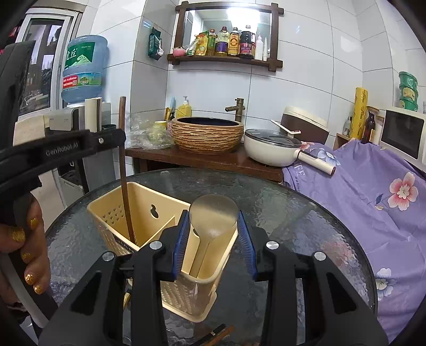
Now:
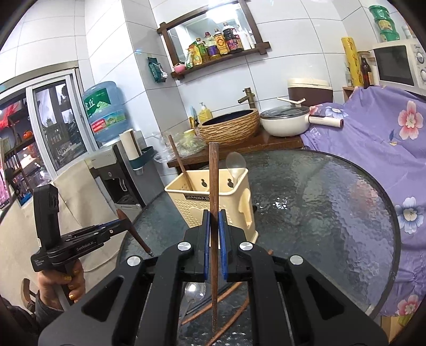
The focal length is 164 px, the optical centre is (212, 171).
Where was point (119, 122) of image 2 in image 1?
[92, 86]
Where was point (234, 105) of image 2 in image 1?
[219, 112]
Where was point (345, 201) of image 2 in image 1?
hidden
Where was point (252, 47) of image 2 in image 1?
[263, 59]
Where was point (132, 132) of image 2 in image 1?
[99, 101]
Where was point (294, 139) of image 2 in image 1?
[275, 170]
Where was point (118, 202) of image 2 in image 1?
[63, 175]
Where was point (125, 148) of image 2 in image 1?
[86, 117]
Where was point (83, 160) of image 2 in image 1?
[43, 115]
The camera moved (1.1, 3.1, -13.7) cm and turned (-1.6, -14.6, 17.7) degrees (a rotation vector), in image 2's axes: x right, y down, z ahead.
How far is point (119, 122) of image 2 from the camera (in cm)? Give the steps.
In image 1: (92, 86)
Lens distortion: too large to triangulate
Depth ≈ 89.0 cm
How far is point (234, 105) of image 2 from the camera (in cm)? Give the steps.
In image 1: (219, 112)
Lens distortion: too large to triangulate
Depth ≈ 116.1 cm
